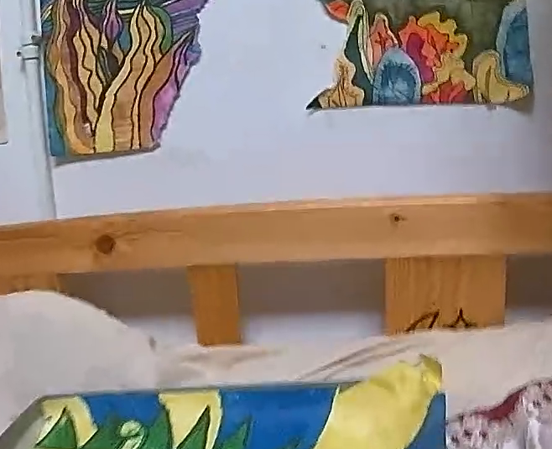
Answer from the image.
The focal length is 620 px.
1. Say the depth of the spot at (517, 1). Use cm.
59.1
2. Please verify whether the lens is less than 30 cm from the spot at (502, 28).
no
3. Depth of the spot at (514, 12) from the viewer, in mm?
594
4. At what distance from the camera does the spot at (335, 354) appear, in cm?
54.5
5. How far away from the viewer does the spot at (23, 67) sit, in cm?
65.6
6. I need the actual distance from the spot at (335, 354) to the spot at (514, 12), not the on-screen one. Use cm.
39.3
